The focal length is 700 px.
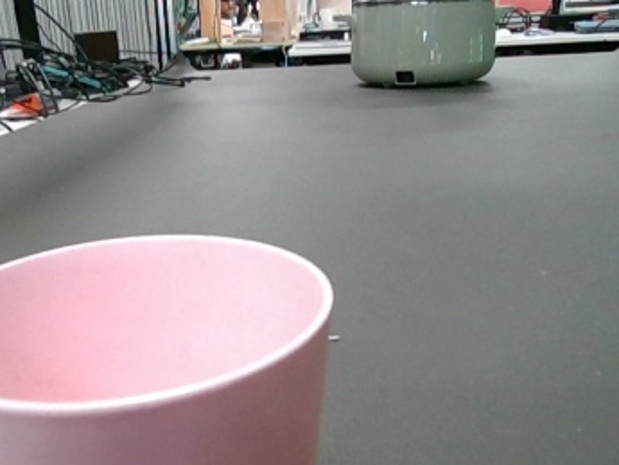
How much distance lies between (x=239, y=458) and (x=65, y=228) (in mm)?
395

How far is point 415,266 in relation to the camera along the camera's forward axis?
14.76 inches

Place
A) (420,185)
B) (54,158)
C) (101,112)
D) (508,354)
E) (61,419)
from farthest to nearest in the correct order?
(101,112)
(54,158)
(420,185)
(508,354)
(61,419)

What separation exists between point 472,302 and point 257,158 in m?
0.38

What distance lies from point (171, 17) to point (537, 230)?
1.56 metres

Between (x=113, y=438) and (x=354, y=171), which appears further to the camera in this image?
(x=354, y=171)

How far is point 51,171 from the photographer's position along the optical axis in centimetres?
64.9

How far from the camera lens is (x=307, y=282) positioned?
130 millimetres

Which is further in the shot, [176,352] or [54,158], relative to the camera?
[54,158]

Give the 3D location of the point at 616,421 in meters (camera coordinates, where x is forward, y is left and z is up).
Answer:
(0.231, -0.098, -0.061)

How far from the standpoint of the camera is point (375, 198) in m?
0.51

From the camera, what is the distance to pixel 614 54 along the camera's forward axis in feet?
5.41

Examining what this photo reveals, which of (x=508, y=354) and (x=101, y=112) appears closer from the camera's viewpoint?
(x=508, y=354)

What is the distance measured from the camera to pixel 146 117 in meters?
0.99

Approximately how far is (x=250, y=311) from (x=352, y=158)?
0.51 metres

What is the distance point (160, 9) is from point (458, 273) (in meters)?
1.61

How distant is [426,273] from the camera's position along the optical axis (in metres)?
0.36

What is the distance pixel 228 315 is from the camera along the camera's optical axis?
14.7cm

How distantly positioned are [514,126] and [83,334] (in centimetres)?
70.3

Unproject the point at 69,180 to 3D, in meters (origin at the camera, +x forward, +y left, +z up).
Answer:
(0.611, 0.217, 0.047)

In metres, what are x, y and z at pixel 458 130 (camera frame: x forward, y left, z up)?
(0.774, -0.158, 0.110)

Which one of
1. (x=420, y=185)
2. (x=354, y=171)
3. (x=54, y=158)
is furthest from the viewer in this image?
(x=54, y=158)

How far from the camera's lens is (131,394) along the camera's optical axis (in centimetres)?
15.4
